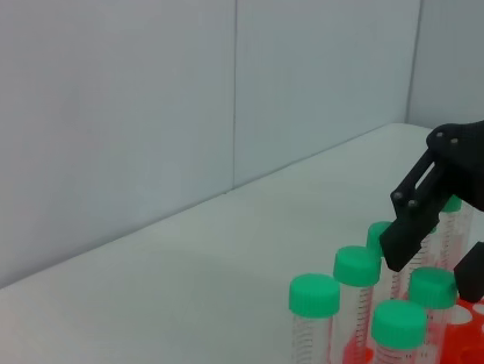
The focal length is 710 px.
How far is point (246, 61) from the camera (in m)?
0.669
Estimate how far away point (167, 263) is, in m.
0.560
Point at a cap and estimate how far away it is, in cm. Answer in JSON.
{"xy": [432, 286], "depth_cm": 30.0}
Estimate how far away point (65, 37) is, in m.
0.493
